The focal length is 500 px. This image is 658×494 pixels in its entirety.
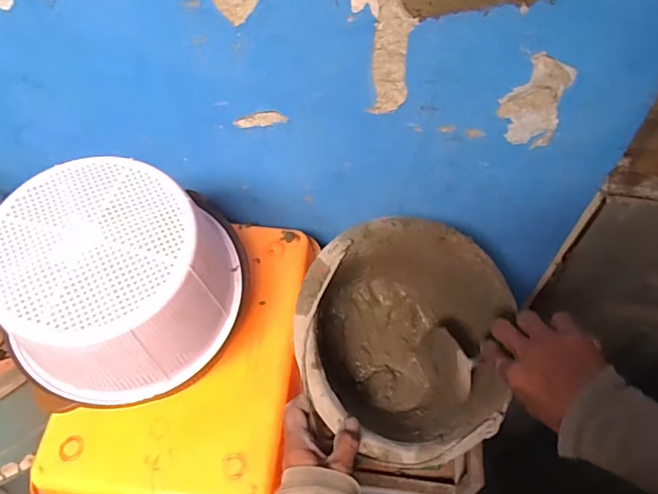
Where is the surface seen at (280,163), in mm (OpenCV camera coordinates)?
(-63, -108, 638)

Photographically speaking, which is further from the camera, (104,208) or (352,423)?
(352,423)

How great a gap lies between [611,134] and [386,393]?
0.386 m

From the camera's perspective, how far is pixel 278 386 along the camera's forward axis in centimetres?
52.4

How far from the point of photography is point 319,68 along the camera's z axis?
523 mm

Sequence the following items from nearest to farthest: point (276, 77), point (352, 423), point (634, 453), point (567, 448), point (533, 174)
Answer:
point (634, 453)
point (567, 448)
point (352, 423)
point (276, 77)
point (533, 174)

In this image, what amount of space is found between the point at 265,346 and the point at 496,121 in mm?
358

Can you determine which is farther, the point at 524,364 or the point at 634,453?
the point at 524,364

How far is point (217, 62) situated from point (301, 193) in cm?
20.6

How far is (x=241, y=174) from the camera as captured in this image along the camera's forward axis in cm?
64.8

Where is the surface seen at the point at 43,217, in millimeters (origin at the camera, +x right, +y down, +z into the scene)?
(-225, -23, 390)

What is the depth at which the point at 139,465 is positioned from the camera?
1.589 feet

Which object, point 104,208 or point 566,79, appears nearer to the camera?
point 104,208

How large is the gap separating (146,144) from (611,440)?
0.575 meters

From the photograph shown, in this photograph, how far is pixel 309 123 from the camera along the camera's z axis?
0.581 metres

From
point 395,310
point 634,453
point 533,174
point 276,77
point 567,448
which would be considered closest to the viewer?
point 634,453

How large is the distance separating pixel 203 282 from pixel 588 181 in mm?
467

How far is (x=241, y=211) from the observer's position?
692 millimetres

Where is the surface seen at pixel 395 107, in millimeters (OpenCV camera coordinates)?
(74, -156, 554)

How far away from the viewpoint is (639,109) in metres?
0.514

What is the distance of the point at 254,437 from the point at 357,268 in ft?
0.769

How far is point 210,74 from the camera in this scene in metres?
0.545

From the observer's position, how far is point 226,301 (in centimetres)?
45.9
